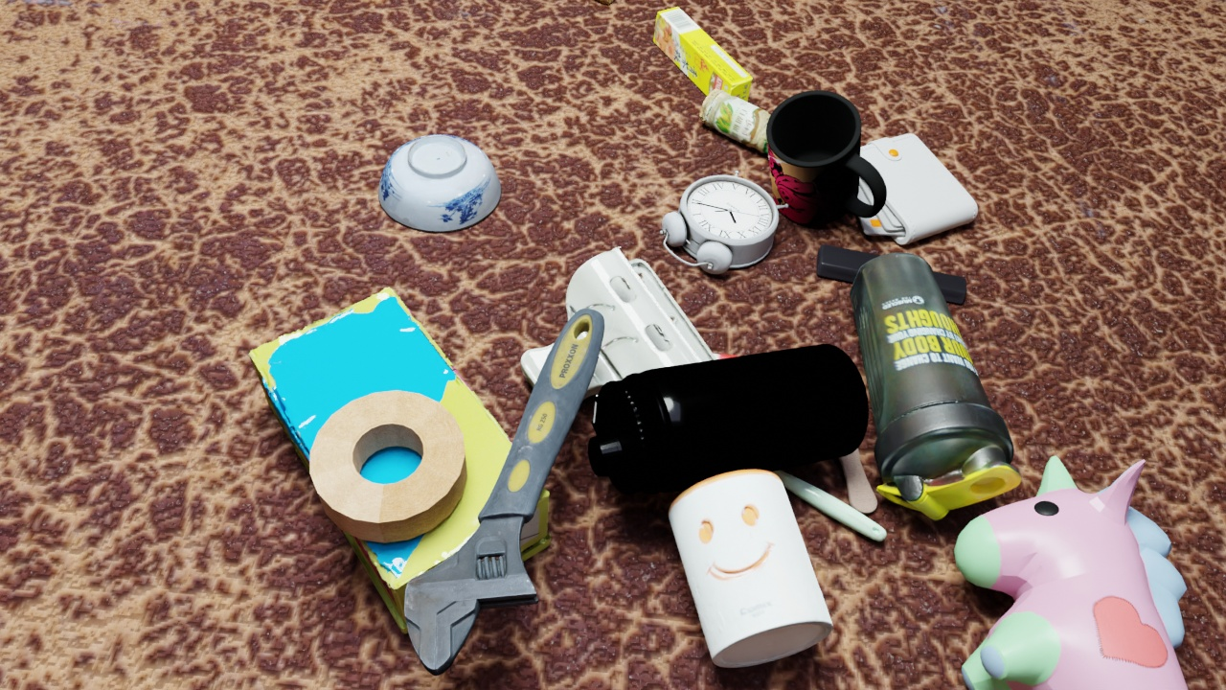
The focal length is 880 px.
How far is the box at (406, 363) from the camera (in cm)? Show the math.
Endpoints: (373, 294), (528, 559)
Actual size ≈ 21.6 cm
Apparent size = √((528 - 373)² + (559 - 294)²) = 307 px
Depth = focal length × actual size / apparent size = 880 × 21.6 / 307 = 61.9 cm
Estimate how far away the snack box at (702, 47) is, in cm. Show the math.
Endpoints: (657, 12), (747, 98)
Actual size ≈ 13.7 cm
Apparent size = √((747 - 657)² + (98 - 12)²) = 124 px
Depth = focal length × actual size / apparent size = 880 × 13.7 / 124 = 97.2 cm
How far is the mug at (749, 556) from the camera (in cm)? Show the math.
Endpoints: (718, 474), (779, 659)
Actual size ≈ 12.9 cm
Apparent size = √((779 - 718)² + (659 - 474)²) = 195 px
Depth = focal length × actual size / apparent size = 880 × 12.9 / 195 = 58.2 cm
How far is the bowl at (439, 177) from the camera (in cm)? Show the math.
Endpoints: (379, 183), (500, 183)
Actual size ≈ 11.2 cm
Apparent size = 500 - 379 = 121 px
Depth = focal length × actual size / apparent size = 880 × 11.2 / 121 = 81.5 cm
